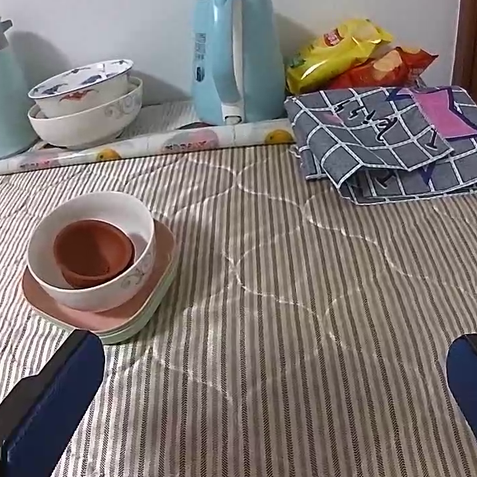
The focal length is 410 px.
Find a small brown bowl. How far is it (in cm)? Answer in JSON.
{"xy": [92, 252], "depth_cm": 35.0}
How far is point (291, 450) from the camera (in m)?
0.264
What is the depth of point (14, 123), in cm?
58.0
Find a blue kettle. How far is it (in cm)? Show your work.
Location: (240, 81)
Opposite edges: (193, 54), (281, 54)
Apparent span = 281 - 193 = 88 px
Physical span ≈ 12.6 cm
Distance = focal length · physical span / apparent span = 410 · 12.6 / 88 = 58.7 cm
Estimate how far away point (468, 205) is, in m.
0.459
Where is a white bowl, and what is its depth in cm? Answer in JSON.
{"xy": [114, 207], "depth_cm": 37.5}
